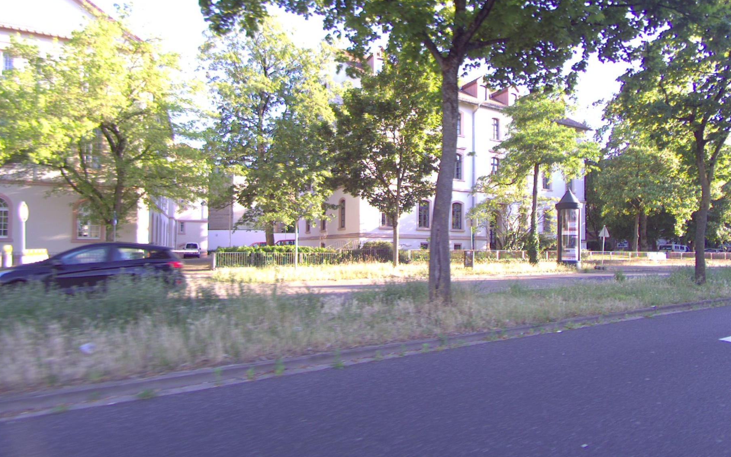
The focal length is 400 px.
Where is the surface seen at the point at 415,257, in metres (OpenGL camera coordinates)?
(3.47, -1.91, -27.14)

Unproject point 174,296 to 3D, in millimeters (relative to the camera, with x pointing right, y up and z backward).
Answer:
(-3000, -1036, -6265)

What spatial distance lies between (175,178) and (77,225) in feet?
22.8

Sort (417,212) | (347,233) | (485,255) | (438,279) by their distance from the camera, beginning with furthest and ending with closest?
(417,212)
(347,233)
(485,255)
(438,279)

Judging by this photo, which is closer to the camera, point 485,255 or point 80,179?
point 80,179

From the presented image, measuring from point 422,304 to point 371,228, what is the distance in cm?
2386

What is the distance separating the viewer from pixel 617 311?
7.75m

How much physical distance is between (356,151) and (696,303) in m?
14.4

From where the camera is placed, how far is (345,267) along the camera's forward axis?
19.3 meters

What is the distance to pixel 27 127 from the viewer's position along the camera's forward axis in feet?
48.2

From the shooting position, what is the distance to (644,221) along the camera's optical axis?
45556 mm

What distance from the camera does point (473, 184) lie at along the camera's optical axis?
2826cm

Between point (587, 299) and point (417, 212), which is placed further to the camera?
point (417, 212)

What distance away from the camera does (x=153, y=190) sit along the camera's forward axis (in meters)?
22.3

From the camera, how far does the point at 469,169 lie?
3505 centimetres

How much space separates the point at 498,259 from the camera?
82.7ft

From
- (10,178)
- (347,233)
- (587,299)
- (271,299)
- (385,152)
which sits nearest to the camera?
(271,299)

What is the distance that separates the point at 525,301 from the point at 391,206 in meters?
13.6

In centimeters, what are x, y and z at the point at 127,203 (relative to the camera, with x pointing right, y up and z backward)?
(-1283, 131, -2160)

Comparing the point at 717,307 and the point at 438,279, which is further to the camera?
the point at 717,307

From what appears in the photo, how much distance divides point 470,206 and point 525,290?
21.9m

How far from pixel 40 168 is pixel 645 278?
79.7 ft

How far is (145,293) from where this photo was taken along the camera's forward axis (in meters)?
5.47
